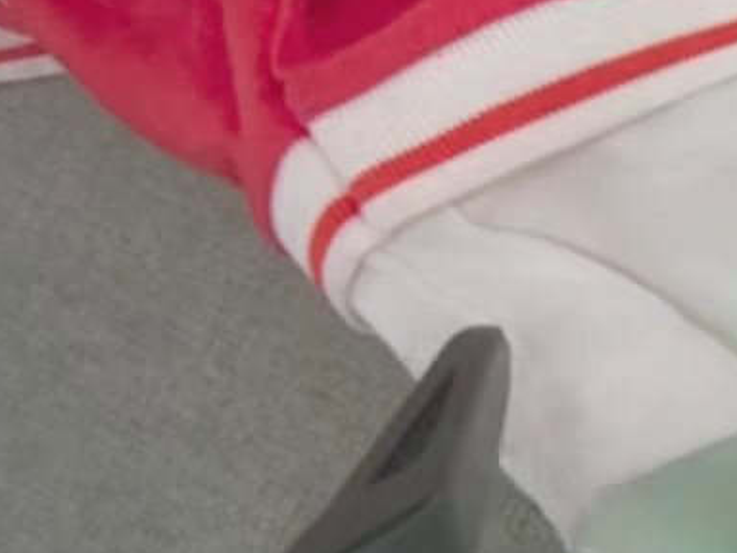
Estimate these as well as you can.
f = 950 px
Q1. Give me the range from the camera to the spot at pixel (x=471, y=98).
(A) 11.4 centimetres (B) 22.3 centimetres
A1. A

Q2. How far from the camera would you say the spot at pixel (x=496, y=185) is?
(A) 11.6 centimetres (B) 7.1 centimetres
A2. A

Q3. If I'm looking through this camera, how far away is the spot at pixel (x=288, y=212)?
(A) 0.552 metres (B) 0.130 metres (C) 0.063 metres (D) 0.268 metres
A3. B

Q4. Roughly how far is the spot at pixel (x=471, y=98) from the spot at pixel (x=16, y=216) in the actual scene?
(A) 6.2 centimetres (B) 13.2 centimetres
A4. B

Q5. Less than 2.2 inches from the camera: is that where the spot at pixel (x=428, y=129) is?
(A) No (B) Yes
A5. A

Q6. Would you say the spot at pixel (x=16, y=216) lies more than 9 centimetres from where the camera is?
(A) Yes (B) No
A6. A

